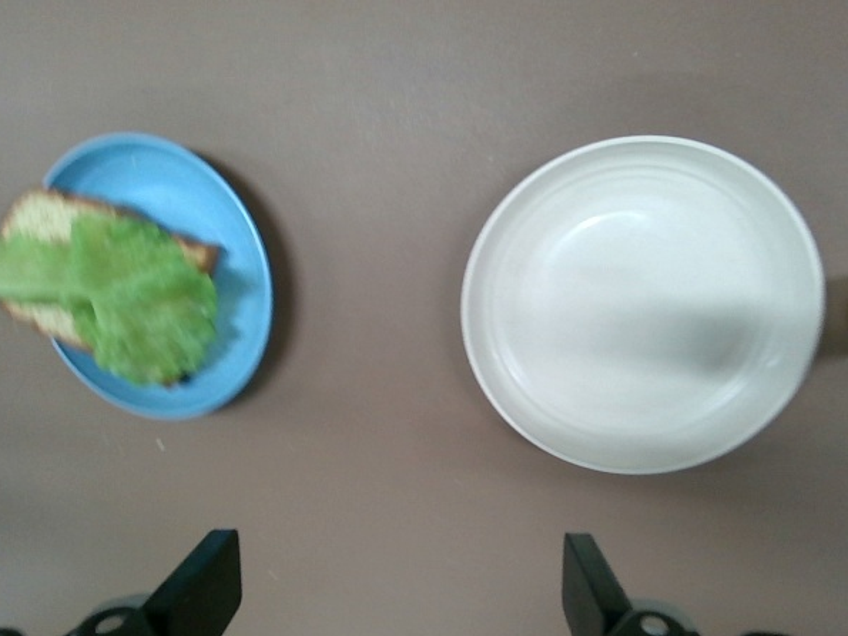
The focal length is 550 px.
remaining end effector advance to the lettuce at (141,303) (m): 0.214
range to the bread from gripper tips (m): 0.367
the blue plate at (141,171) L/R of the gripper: left
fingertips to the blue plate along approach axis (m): 0.241
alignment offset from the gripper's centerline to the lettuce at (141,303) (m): left by 0.190 / up by 0.064
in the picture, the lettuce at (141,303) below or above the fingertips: above
